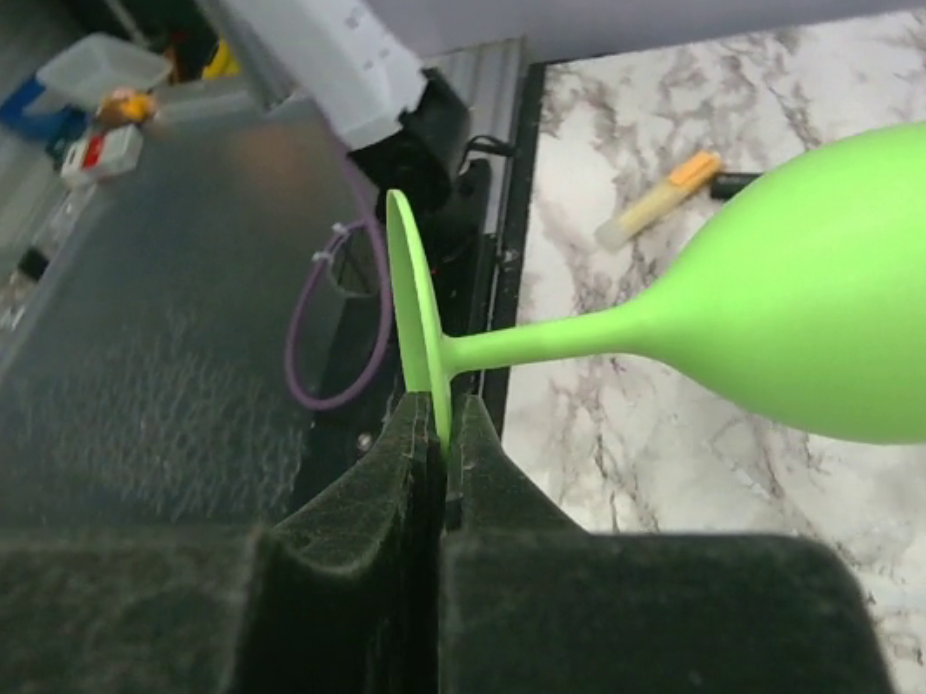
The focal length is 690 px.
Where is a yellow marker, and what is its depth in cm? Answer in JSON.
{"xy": [697, 173], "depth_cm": 54.2}
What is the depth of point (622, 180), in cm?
58.0
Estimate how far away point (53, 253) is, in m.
0.75
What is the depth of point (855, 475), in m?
0.39
